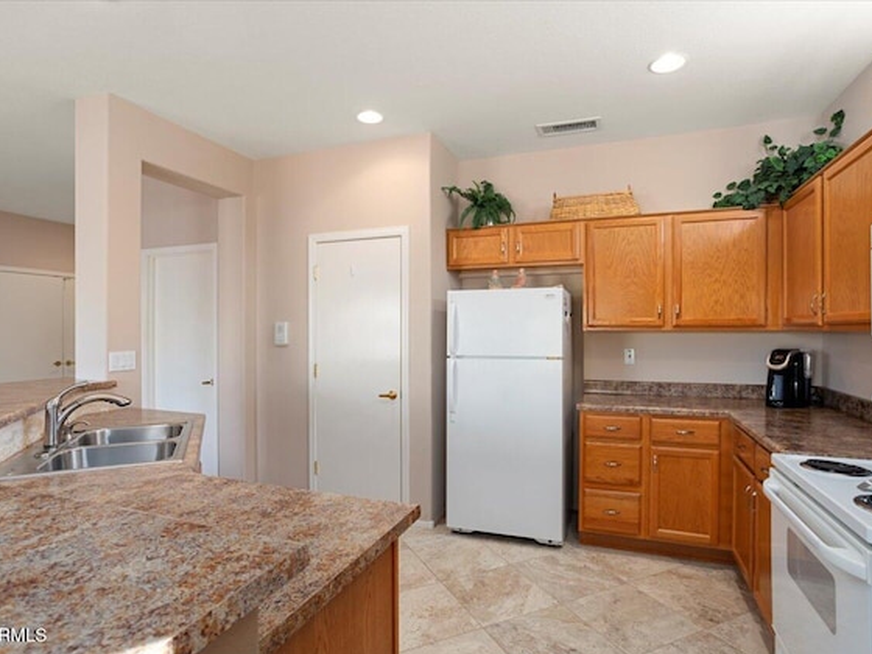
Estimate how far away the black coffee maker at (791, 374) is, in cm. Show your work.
Endpoints: (787, 348), (787, 407)
Real size ≈ 34.2 cm
Size in the image = 407 - 348 = 59 px
Focal length ≈ 500 px
Distance from the camera = focal length × real size / size in the image = 500 × 34.2 / 59 = 289.8 cm
